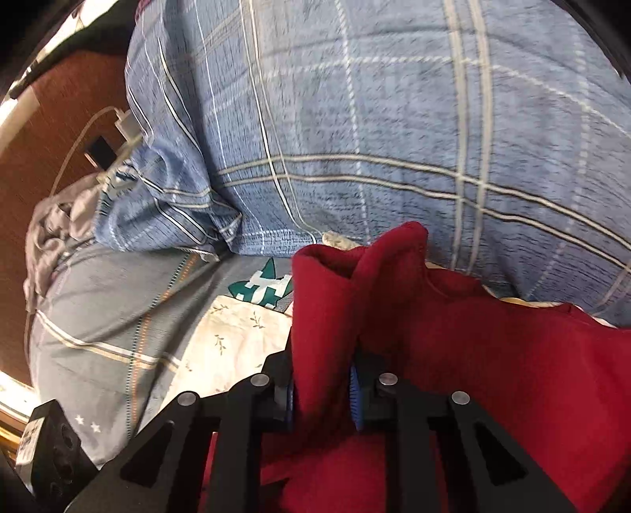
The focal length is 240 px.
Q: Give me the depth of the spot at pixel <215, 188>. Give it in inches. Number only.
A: 9.8
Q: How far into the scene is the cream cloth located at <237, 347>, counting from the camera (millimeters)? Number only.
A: 207
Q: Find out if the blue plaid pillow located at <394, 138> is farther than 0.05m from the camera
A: Yes
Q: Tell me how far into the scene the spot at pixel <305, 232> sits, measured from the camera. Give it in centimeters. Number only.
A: 23.6
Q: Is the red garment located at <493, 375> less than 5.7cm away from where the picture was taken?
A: No
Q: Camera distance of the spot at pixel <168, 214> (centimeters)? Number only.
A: 24.5
